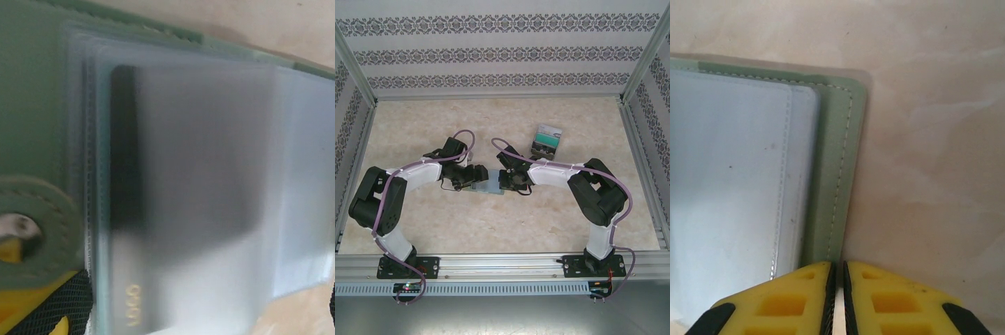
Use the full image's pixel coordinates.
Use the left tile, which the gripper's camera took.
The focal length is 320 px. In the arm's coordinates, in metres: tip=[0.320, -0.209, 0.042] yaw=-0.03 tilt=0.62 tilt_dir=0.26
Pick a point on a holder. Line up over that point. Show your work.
Holder: pixel (15, 100)
Spot straight below the gripper: (182, 261)
Error right in the picture ≈ -0.041 m
Error up in the picture ≈ 0.056 m
Picture right, in the arm's axes = (cos(yaw), sin(yaw)) = (cos(-0.03), sin(-0.03)) = (1.000, -0.030)
Picture up, in the arm's axes = (-sin(yaw), cos(yaw)) = (0.030, 1.000)
Move = error right · picture right + error up · picture up = -0.041 · (1.000, -0.030) + 0.056 · (0.030, 1.000) = (-0.039, 0.057) m
Target = tip + move = (0.320, -0.209) + (-0.039, 0.057) = (0.281, -0.152) m
Length of the move = √((-0.039)² + 0.057²) = 0.069 m
Lined up to begin with (within 0.02 m)? 0.069 ≥ 0.02, so no
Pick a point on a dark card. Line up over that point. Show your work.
Dark card: pixel (126, 164)
Spot straight below the gripper: (182, 261)
Error right in the picture ≈ -0.016 m
Error up in the picture ≈ 0.038 m
Picture right, in the arm's axes = (cos(yaw), sin(yaw)) = (cos(-0.03), sin(-0.03)) = (1.000, -0.030)
Picture up, in the arm's axes = (-sin(yaw), cos(yaw)) = (0.030, 1.000)
Move = error right · picture right + error up · picture up = -0.016 · (1.000, -0.030) + 0.038 · (0.030, 1.000) = (-0.015, 0.038) m
Target = tip + move = (0.320, -0.209) + (-0.015, 0.038) = (0.305, -0.171) m
Length of the move = √((-0.015)² + 0.038²) = 0.041 m
Lined up to begin with (within 0.02 m)? 0.041 ≥ 0.02, so no
